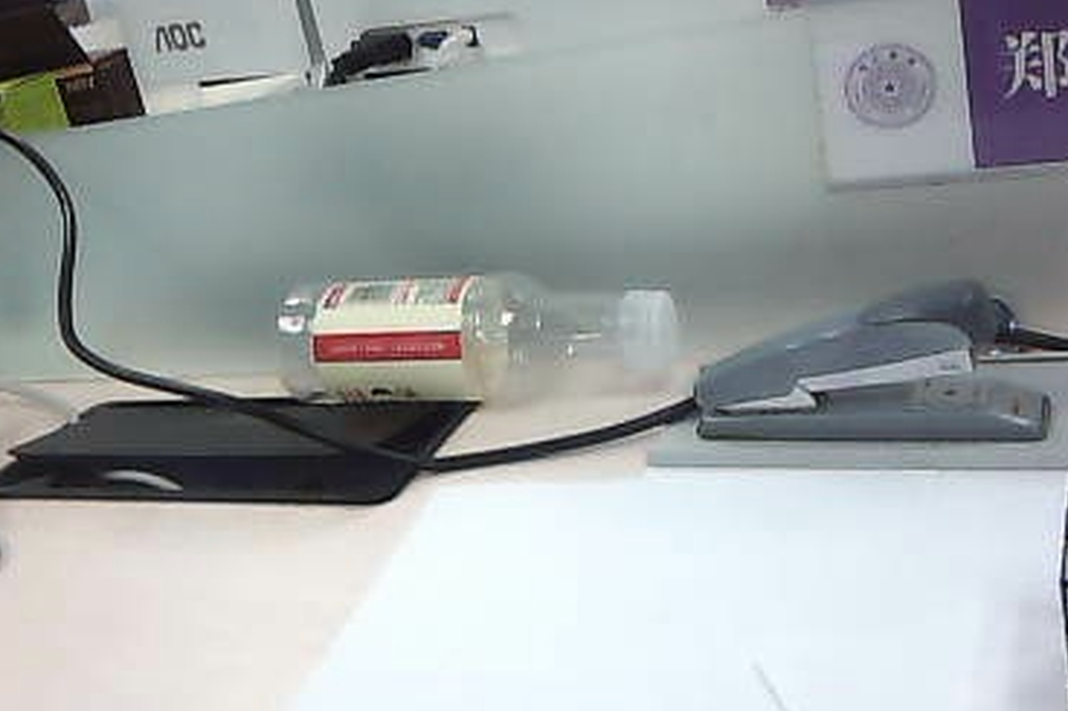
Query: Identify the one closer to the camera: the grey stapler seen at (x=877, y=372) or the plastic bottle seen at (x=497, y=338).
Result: The grey stapler.
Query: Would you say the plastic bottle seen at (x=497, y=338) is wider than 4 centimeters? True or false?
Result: True.
